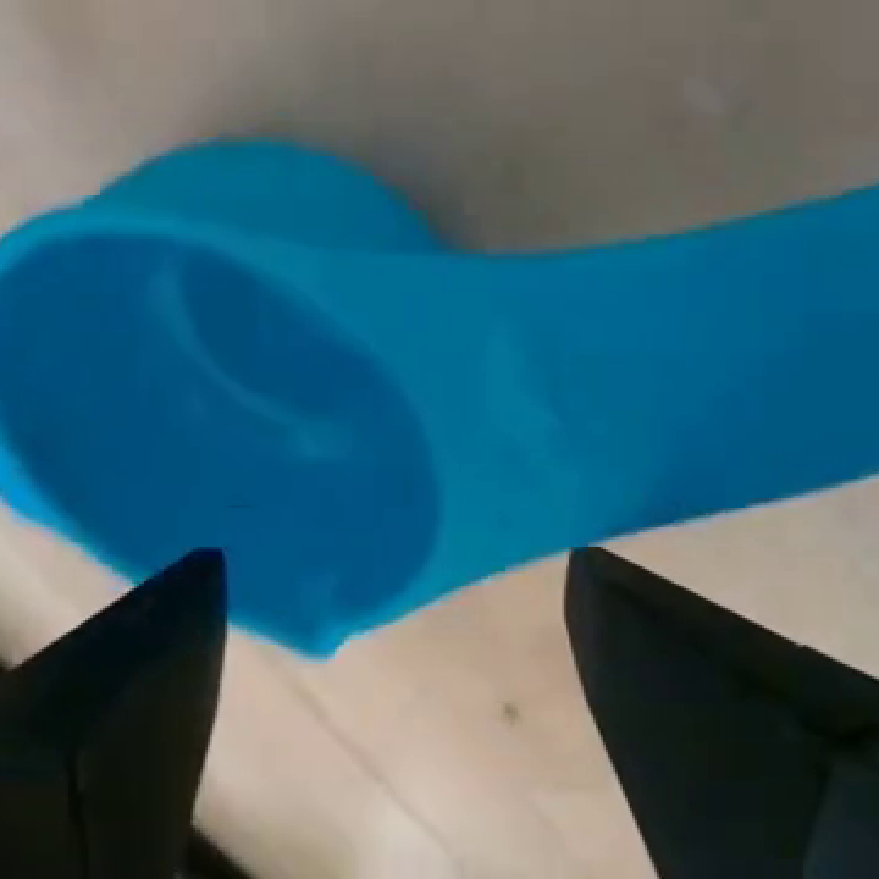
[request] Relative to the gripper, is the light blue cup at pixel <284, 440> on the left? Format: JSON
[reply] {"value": true}
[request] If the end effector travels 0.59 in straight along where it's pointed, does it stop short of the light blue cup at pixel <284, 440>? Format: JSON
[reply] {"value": true}
